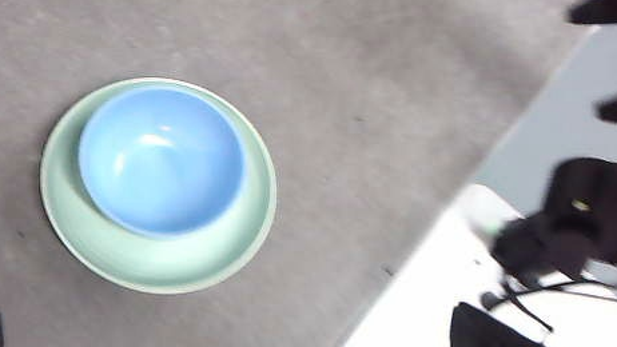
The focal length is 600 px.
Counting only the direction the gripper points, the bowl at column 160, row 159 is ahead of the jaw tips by forty centimetres.
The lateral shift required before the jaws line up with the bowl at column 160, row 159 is six centimetres left.
